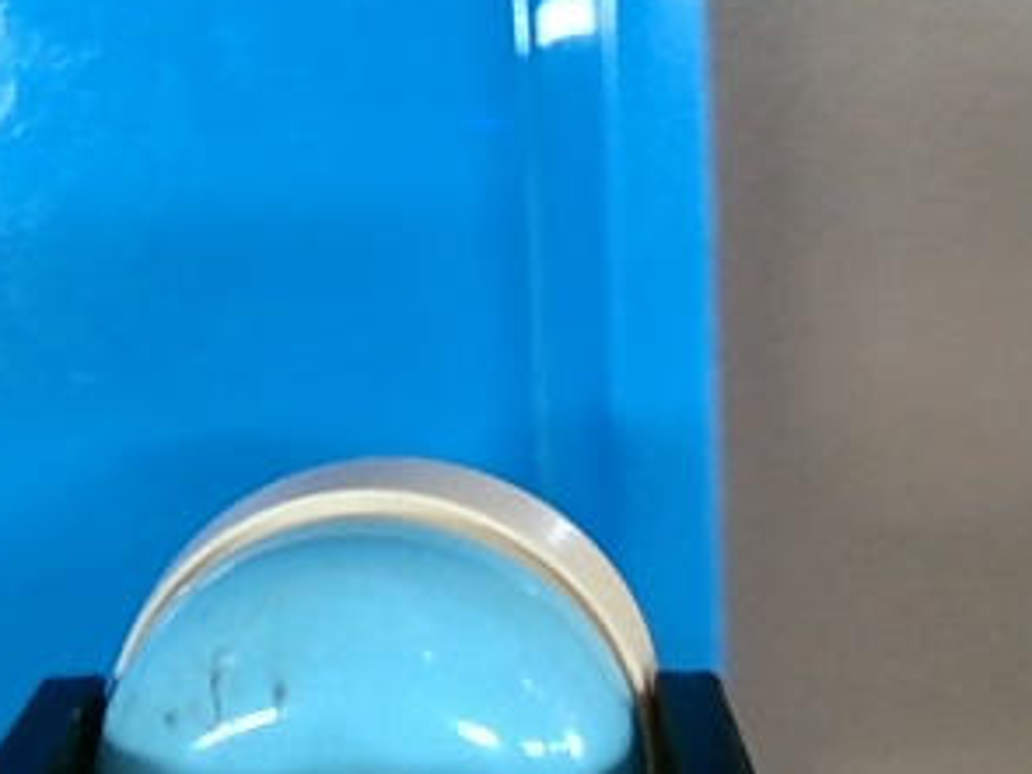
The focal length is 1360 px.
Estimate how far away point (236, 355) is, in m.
0.219
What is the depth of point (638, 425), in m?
0.187
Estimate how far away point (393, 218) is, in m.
0.214
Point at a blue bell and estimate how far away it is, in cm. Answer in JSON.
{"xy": [376, 740], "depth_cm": 12.4}
